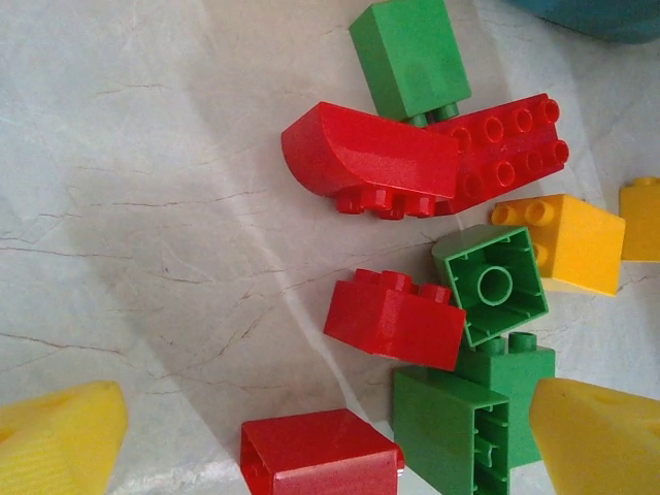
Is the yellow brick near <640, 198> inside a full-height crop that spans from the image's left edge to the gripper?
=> no
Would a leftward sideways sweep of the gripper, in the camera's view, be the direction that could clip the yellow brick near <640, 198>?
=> no
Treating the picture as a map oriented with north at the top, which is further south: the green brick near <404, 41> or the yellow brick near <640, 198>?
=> the yellow brick
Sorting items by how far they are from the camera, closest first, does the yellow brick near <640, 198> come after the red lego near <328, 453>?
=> yes
